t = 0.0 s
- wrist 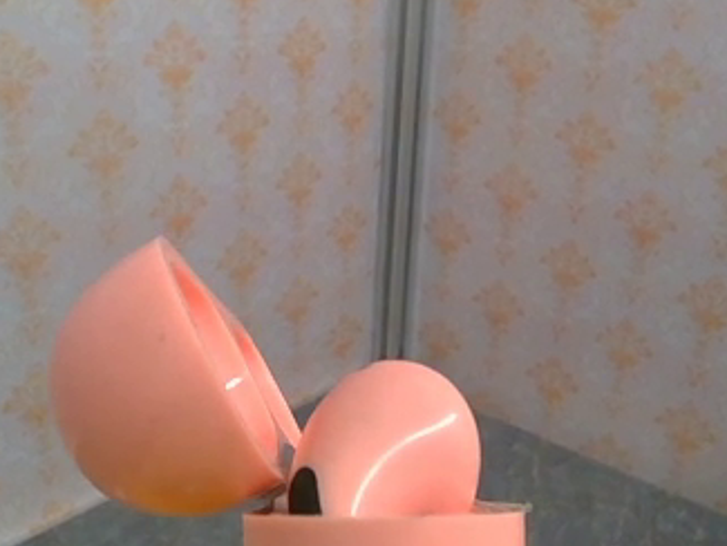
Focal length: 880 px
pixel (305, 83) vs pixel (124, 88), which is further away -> Pixel (305, 83)
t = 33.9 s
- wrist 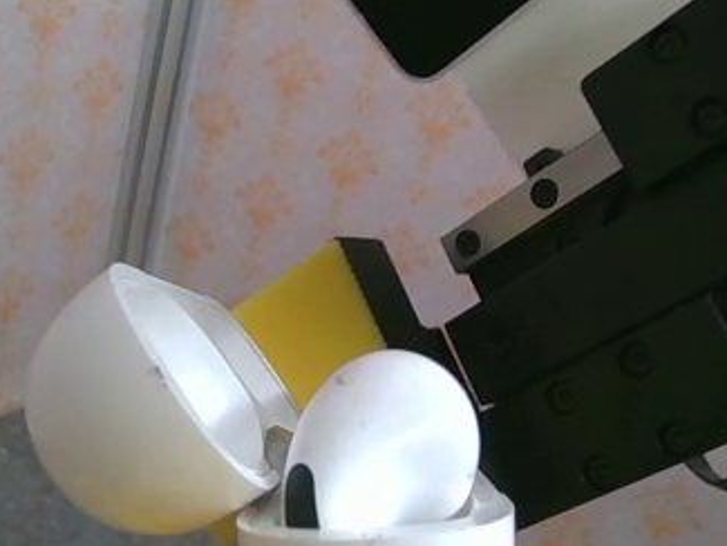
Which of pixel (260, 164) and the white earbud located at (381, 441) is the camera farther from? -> Pixel (260, 164)
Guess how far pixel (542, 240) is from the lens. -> ~175 millimeters
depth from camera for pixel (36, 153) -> ~744 millimeters
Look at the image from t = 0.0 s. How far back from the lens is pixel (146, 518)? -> ~705 millimeters
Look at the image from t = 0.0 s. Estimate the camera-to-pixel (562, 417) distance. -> ~891 millimeters
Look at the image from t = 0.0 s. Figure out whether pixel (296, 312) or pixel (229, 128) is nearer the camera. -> Pixel (229, 128)
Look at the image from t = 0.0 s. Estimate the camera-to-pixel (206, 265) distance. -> ~784 millimeters
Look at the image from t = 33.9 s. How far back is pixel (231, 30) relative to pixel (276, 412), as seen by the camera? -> ~724 millimeters
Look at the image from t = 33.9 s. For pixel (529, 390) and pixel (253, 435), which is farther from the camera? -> Pixel (529, 390)
